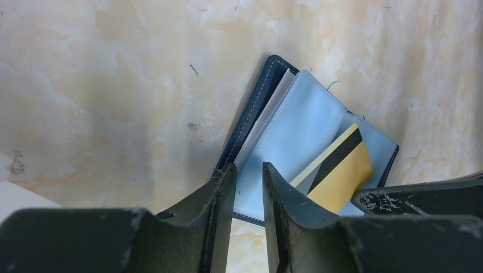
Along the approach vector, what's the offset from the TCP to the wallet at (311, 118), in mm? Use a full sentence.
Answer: Measured along the approach axis, the fingertips are short of the wallet at (311, 118) by 25 mm.
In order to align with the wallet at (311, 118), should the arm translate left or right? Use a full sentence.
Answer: Compared with the jaws, the wallet at (311, 118) is off to the right.
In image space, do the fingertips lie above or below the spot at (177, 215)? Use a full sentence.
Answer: The fingertips appear above the spot at (177, 215) in the picture.
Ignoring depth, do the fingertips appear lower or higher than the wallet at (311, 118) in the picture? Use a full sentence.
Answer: The fingertips are lower in the picture.
